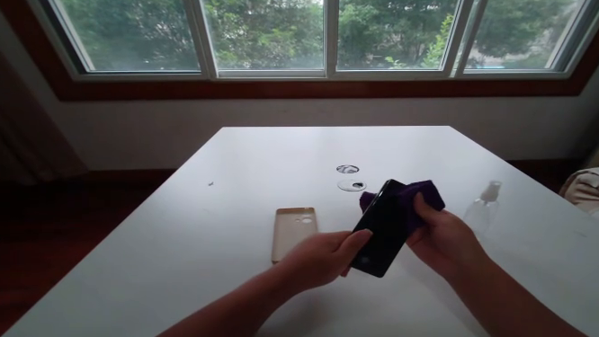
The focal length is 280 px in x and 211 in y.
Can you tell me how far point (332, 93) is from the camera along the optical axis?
1.793m

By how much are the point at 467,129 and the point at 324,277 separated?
2.144 metres

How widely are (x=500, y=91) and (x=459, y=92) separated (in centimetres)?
29.1

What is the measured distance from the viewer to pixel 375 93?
174.7 cm

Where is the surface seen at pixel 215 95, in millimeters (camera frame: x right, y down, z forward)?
(-526, -603, 1865)

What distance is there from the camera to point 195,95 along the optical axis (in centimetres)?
186.1

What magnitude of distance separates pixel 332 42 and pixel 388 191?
4.961ft

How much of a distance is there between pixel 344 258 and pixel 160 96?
1.961 m

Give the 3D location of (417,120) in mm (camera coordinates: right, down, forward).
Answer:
(818, -438, 1917)

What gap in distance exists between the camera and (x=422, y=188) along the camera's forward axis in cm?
36.6

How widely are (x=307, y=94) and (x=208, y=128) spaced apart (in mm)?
786

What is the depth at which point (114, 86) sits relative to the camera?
1834 mm

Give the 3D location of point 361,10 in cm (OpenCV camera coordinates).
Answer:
(170.9, -571.1, 801.5)

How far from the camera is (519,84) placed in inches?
69.28

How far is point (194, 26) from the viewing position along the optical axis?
158.0 cm

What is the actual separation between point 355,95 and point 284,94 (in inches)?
17.71

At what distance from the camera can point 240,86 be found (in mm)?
1783

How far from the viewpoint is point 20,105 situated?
189.0cm
